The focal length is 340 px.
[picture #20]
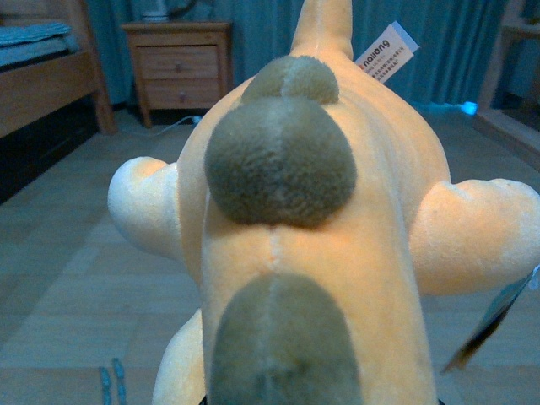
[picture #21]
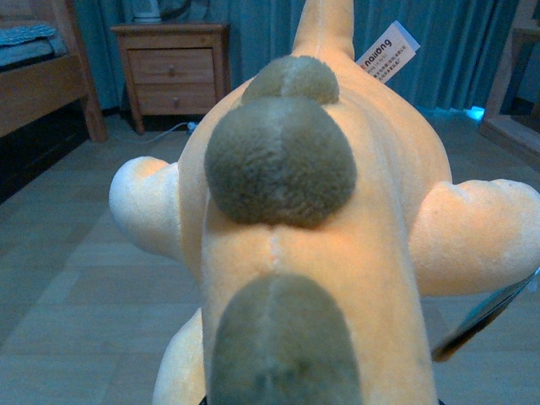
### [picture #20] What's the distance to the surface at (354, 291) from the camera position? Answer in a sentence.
The depth is 0.061 m.

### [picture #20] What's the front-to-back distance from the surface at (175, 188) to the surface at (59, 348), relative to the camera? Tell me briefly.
Something like 0.571 m.

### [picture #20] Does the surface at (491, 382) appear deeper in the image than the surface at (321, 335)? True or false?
True.

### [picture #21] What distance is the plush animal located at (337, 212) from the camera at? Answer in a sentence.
I'd estimate 0.064 m.

